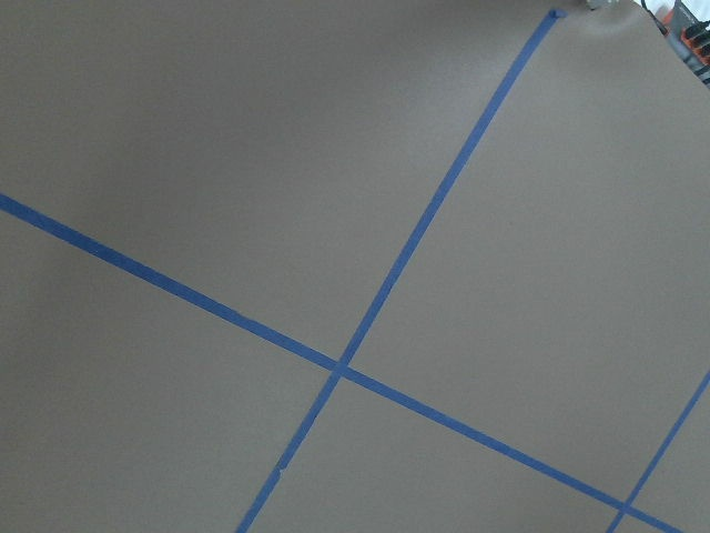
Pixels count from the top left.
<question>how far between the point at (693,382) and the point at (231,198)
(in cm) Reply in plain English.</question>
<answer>The Euclidean distance from the point at (693,382) to the point at (231,198) measures 53.5 centimetres.</answer>
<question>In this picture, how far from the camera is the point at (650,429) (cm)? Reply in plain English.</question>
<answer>From where the picture was taken, the point at (650,429) is about 56.7 centimetres away.</answer>
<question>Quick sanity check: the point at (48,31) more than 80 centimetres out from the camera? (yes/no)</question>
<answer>no</answer>
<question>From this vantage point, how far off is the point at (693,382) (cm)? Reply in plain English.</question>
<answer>From the lens, the point at (693,382) is about 57.2 centimetres away.</answer>
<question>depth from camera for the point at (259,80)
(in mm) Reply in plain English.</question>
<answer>The distance from the camera to the point at (259,80) is 378 millimetres.</answer>
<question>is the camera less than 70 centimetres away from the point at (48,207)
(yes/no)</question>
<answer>yes</answer>
